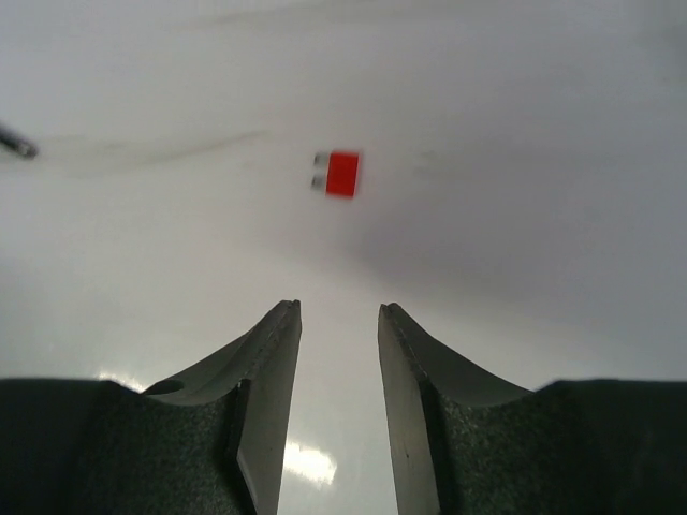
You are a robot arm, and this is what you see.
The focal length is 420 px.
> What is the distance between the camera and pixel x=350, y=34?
Roughly 175 mm.
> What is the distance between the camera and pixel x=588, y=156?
Roughly 186 mm.
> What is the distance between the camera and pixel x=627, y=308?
Roughly 197 mm.
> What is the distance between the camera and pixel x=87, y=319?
Roughly 186 mm.
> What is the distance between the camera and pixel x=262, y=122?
Roughly 178 mm.
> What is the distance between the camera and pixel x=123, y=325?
Roughly 187 mm.
